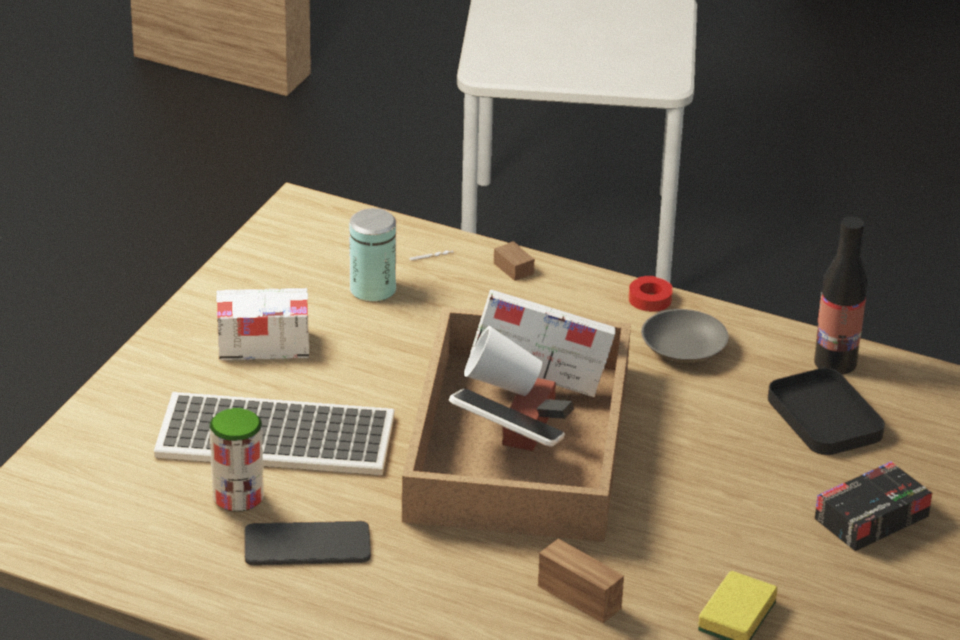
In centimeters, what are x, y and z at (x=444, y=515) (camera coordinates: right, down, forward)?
(-4.5, 24.8, 334.7)

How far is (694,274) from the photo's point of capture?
521.3 cm

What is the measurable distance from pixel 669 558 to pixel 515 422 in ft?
0.891

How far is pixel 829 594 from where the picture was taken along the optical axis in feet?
10.720

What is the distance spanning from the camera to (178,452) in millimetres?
3449

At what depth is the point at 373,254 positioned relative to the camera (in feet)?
12.189

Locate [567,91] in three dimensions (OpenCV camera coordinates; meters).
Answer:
(0.162, -0.422, 4.881)

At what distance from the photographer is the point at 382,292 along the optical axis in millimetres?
3756

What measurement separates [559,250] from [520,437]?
182.2cm

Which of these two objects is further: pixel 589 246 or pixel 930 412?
pixel 589 246

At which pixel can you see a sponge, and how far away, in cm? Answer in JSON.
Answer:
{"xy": [737, 608], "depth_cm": 320.3}

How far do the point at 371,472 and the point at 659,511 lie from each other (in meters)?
0.377

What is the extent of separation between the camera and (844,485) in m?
3.381

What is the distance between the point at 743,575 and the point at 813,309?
1926 mm

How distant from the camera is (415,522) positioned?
3360mm

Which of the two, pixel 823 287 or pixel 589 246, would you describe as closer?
pixel 823 287

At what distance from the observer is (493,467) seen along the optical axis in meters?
3.455

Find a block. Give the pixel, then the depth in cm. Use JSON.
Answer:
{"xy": [580, 581], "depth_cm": 320.7}

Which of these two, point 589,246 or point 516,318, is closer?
point 516,318
